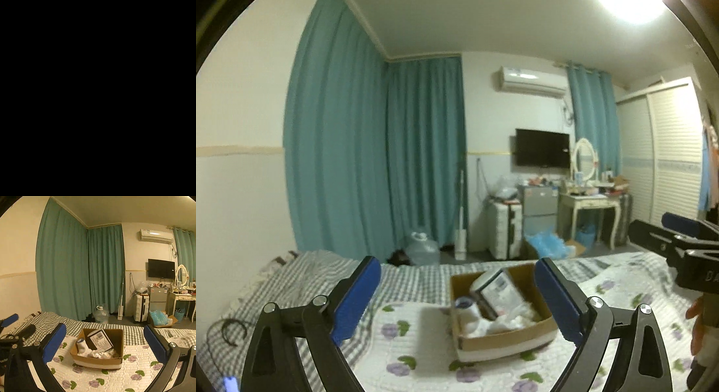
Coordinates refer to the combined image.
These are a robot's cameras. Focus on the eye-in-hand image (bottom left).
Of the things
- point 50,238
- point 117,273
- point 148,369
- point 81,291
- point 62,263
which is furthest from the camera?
point 117,273

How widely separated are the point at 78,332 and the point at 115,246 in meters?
2.144

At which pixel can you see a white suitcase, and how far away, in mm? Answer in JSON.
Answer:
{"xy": [140, 307], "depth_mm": 1718}

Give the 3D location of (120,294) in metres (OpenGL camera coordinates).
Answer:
(0.567, -0.015, -2.257)

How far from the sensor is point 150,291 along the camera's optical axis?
5.403ft

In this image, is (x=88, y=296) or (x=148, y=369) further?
(x=88, y=296)

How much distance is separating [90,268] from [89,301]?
34.09 inches

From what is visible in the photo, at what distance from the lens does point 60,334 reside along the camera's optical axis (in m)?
0.087

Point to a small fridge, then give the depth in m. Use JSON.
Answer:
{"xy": [157, 298], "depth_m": 1.601}

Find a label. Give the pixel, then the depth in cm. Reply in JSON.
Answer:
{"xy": [101, 340], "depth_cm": 40.1}

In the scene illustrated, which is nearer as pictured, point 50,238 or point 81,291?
point 50,238

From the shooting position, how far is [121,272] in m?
2.196

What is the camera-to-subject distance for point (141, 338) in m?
0.478

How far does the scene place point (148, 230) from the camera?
156.6 centimetres

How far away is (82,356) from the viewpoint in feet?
0.985

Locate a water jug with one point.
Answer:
(101, 315)

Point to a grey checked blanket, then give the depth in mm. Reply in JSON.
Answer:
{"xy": [52, 321], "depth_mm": 748}

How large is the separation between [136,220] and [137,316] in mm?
2371

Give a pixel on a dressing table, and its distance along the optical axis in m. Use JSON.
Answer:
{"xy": [184, 298], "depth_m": 1.333}

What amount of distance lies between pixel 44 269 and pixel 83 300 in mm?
1193

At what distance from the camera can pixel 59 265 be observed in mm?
1320

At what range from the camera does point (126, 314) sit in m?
2.250

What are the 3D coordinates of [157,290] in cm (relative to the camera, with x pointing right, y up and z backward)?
(117.7, 8.7, -159.0)
